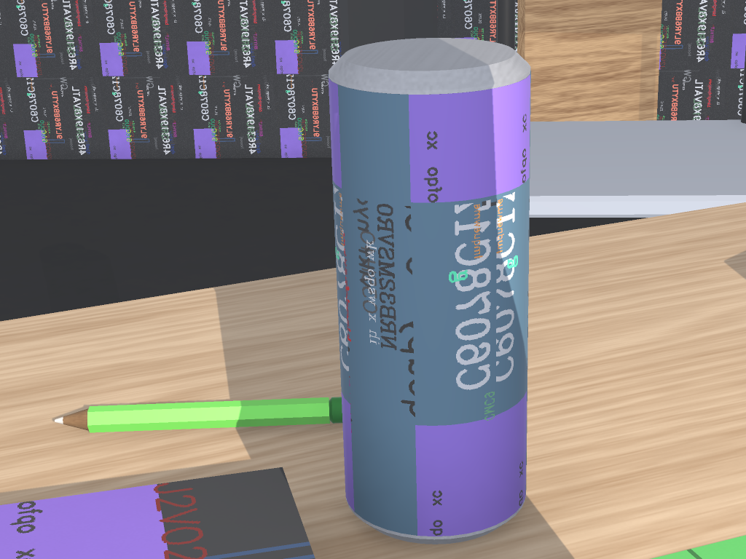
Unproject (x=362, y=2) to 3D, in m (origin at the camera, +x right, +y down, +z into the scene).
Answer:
(-0.027, -0.718, 3.489)

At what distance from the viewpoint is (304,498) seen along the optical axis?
0.404 metres

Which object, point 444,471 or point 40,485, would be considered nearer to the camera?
point 444,471

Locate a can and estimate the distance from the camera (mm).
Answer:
(433, 283), 346 mm

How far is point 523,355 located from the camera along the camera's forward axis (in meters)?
0.370

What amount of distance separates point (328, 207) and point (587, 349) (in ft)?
9.216

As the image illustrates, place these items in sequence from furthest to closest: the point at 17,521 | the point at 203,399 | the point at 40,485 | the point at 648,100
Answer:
the point at 648,100
the point at 203,399
the point at 40,485
the point at 17,521

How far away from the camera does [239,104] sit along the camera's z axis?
3707mm

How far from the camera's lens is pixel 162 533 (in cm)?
35.3

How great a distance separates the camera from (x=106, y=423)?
0.445 meters

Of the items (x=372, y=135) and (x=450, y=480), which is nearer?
(x=372, y=135)

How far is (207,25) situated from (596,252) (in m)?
3.157

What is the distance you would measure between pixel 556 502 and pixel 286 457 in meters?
0.088

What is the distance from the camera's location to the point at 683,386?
47.0 cm

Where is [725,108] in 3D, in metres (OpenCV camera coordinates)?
(0.943, -0.456, 3.601)

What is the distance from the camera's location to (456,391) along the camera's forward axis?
1.173 ft

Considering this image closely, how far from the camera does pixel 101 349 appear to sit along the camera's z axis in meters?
0.516

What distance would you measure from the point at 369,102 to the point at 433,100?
0.017 meters
